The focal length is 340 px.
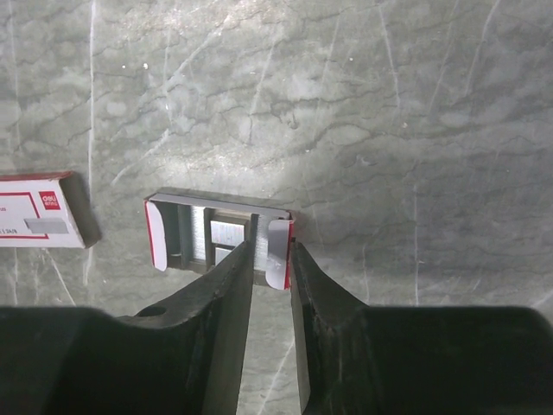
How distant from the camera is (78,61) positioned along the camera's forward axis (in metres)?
0.15

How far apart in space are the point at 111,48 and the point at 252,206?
0.295ft

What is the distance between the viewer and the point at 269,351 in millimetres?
195

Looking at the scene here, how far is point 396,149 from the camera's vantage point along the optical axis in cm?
13.4

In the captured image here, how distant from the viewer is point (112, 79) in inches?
5.80

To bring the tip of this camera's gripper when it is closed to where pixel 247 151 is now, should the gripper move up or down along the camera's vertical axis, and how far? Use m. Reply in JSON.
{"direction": "up", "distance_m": 0.042}

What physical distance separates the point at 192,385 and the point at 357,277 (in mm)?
110

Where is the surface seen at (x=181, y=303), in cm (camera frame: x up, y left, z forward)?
(-2.3, 2.4, 8.1)

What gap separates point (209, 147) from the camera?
0.495 ft

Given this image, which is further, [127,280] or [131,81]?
[127,280]

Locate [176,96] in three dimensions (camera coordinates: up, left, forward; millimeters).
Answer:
(47, 45, 144)

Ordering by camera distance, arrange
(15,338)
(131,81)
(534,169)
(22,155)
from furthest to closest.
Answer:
(22,155) → (131,81) → (534,169) → (15,338)

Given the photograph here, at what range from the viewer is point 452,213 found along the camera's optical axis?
13.9 cm

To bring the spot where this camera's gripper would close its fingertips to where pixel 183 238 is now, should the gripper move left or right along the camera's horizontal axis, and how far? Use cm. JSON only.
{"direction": "left", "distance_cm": 4.2}

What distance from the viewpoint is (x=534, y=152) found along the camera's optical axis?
124 millimetres

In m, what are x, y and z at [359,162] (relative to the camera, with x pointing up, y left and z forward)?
(0.017, -0.031, 0.139)

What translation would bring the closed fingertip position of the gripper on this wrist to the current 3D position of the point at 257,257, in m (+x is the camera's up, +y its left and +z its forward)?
(-0.006, 0.006, 0.010)

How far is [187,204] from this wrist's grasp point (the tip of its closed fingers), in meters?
0.04

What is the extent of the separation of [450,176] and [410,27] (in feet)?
0.19

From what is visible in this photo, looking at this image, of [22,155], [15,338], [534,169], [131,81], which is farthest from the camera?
[22,155]

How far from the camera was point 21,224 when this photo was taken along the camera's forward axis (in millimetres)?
180

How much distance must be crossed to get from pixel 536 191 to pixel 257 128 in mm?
112

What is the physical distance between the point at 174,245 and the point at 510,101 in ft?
0.49

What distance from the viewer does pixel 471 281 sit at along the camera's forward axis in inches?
5.90

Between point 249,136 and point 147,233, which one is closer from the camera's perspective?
point 249,136

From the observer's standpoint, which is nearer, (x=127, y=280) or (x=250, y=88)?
(x=250, y=88)

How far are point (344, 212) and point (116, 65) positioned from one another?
11.7 centimetres
